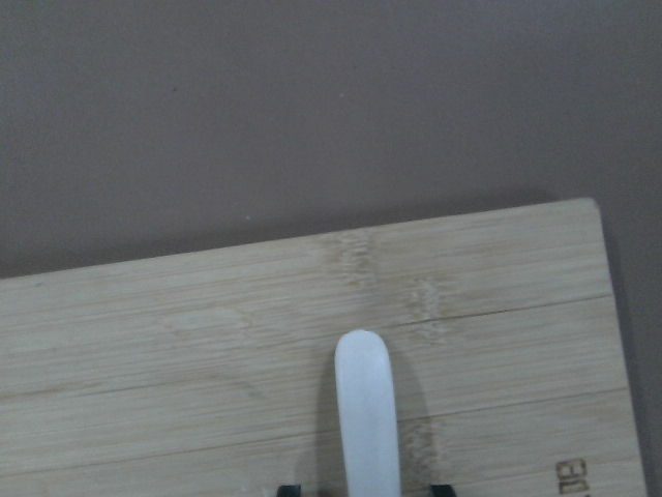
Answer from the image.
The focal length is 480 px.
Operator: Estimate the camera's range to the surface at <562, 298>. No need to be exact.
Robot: The depth is 160 millimeters.
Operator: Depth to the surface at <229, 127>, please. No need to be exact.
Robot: Estimated at 180 millimeters.
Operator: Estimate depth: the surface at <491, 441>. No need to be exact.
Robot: The depth is 156 millimeters.
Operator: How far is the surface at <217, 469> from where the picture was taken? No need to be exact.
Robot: 155 millimeters or so.
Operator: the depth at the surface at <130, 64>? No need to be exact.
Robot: Around 181 millimeters.
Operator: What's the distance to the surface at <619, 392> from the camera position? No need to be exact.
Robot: Maybe 158 millimeters.
